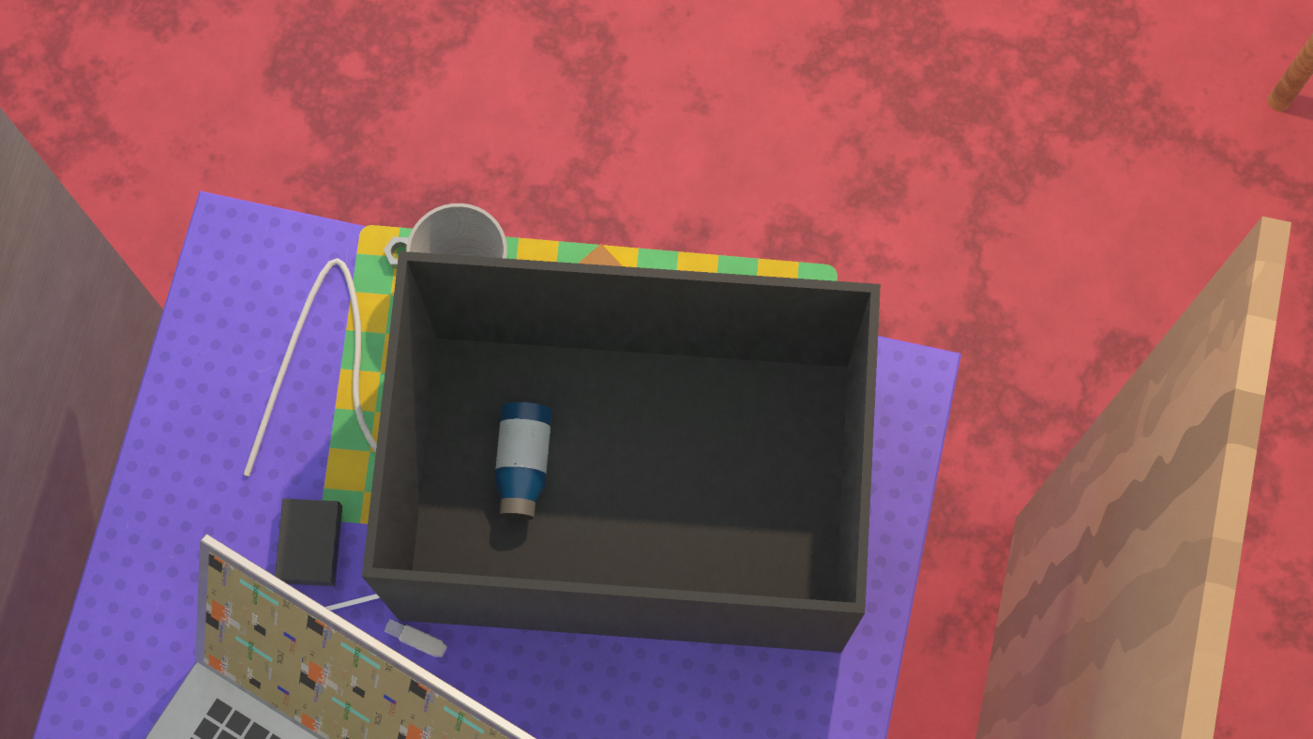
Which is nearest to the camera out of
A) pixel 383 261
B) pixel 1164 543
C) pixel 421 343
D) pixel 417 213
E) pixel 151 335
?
pixel 1164 543

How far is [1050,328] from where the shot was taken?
8.088 ft

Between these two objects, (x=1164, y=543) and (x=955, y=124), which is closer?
(x=1164, y=543)

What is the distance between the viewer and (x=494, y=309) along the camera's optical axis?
5.639 ft

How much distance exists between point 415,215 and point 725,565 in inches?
35.61

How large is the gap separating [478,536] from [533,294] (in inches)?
9.28

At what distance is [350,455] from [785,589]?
0.40 meters

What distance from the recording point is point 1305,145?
2.53 metres

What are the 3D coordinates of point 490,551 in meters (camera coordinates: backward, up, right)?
(-1.764, -0.158, -0.144)

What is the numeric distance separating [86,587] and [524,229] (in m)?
0.89

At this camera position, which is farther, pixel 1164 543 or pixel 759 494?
pixel 759 494

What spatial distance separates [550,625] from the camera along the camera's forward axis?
5.613 feet

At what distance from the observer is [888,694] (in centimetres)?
173.2

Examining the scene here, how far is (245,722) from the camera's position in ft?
5.63

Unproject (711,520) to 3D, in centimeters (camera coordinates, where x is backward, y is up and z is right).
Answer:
(-177.0, -13.1, 4.8)

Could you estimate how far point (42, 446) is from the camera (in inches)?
81.67

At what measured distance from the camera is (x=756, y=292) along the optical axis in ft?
5.31
